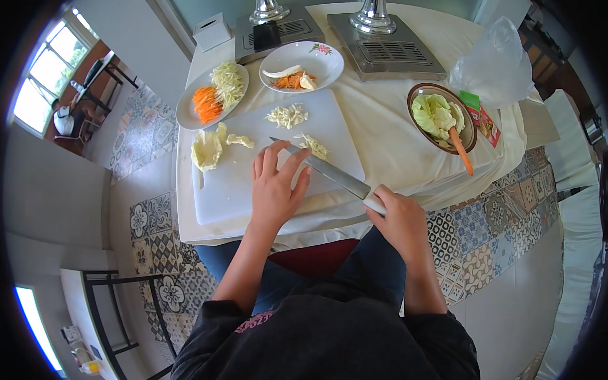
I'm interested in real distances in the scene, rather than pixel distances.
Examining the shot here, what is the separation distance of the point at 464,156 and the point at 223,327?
0.493m

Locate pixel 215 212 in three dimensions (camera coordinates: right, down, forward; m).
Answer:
(-0.181, 0.045, 0.379)

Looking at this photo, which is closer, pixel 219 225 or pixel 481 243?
pixel 219 225

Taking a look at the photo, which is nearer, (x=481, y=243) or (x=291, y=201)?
(x=291, y=201)

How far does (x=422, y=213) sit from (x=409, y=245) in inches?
2.21

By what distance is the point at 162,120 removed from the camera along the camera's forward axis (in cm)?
152.1

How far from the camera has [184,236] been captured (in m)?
0.385

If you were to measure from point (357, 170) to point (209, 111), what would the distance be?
0.361 m

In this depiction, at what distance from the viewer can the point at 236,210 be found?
1.235 ft

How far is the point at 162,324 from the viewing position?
0.928 m

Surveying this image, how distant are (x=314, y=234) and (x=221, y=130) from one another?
0.789 metres

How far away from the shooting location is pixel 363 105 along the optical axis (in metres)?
0.403

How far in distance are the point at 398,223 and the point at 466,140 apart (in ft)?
0.887

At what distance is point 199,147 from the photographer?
1.240ft

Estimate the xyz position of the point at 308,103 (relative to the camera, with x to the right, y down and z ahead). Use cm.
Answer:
(0.9, -18.9, 40.9)

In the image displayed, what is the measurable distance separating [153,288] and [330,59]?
162.5cm

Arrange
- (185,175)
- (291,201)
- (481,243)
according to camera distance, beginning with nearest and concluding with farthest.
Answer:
(291,201) → (185,175) → (481,243)

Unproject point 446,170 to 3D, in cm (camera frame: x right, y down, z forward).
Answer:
(30.6, -4.5, 35.0)

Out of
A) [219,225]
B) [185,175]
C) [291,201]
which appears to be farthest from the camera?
[185,175]

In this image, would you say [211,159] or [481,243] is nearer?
[211,159]

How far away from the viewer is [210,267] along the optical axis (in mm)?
489

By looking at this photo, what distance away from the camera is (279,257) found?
2.065ft

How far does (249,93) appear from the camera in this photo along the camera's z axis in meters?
0.450
